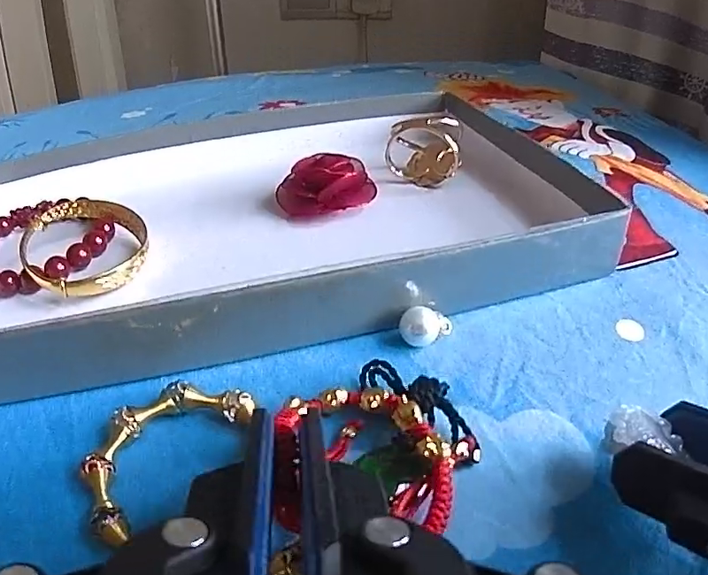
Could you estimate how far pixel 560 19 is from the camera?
0.59 meters

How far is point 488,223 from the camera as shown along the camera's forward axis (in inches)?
10.04

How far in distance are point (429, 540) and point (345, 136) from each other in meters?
0.28

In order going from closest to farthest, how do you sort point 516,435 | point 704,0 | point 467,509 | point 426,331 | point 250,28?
point 467,509, point 516,435, point 426,331, point 704,0, point 250,28

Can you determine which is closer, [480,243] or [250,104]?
[480,243]

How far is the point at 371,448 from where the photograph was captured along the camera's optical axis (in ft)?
0.48

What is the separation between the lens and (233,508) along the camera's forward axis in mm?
85

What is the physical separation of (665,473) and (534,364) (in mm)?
73

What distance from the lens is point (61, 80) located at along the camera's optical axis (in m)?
0.76

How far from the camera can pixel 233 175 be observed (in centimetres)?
29.0

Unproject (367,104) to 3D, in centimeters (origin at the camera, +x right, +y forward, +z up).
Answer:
(1.0, 32.0, 11.1)

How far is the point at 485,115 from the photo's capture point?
30.0cm

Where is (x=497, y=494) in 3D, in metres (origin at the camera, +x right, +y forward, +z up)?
(0.041, 0.139, -0.056)

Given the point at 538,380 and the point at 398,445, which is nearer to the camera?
the point at 398,445

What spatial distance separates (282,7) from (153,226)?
2.175 ft

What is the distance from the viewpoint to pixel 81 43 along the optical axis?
70.1 cm

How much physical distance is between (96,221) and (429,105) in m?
0.21

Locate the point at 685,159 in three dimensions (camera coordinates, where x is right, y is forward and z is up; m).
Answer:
(0.258, 0.357, 0.097)

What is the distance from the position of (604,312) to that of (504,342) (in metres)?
0.05

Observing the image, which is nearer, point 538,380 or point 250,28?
point 538,380

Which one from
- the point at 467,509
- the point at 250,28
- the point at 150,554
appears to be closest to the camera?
the point at 150,554

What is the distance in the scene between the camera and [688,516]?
98mm

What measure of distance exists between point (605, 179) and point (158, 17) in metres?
0.73
